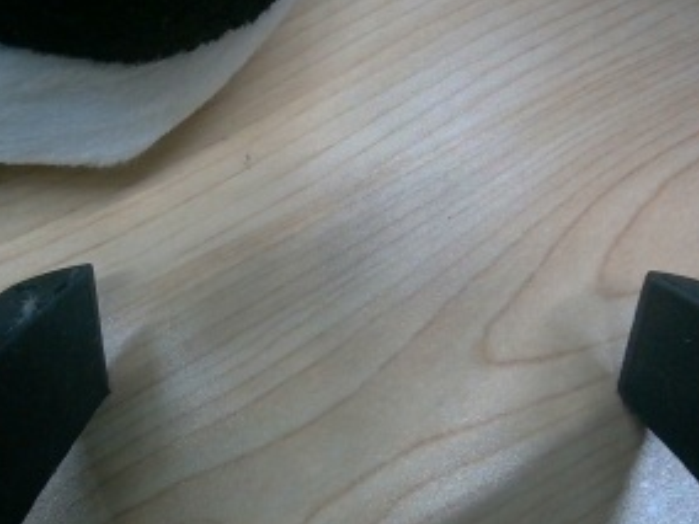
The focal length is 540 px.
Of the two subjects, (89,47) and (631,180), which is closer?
(89,47)

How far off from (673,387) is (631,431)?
0.022 meters

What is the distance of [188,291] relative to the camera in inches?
4.02

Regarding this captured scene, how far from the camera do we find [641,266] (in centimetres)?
11.1

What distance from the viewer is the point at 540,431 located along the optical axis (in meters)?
0.095

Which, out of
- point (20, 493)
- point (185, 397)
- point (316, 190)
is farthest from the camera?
point (316, 190)

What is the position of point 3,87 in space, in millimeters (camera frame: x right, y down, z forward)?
(-46, -23, 68)

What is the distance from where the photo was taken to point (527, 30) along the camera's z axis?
0.138 metres

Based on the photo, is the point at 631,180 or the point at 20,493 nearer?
the point at 20,493

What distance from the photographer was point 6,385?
0.061m

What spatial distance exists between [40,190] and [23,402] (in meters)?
0.061

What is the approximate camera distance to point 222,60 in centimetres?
8.8

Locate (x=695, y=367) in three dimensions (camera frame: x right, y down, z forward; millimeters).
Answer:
(46, 14, 75)

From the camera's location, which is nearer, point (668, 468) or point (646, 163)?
point (668, 468)

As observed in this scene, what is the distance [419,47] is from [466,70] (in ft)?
0.042

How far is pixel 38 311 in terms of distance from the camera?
6.8 cm

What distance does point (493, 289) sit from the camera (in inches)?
4.20

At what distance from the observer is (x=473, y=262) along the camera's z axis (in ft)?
0.357

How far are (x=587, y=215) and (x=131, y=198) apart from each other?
0.096 meters

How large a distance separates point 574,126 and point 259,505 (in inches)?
4.11

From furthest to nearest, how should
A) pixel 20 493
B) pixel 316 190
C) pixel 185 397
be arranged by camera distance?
pixel 316 190 → pixel 185 397 → pixel 20 493

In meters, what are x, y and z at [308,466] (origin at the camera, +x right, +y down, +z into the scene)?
(-0.007, 0.035, 0.090)

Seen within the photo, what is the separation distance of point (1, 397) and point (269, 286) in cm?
5.2
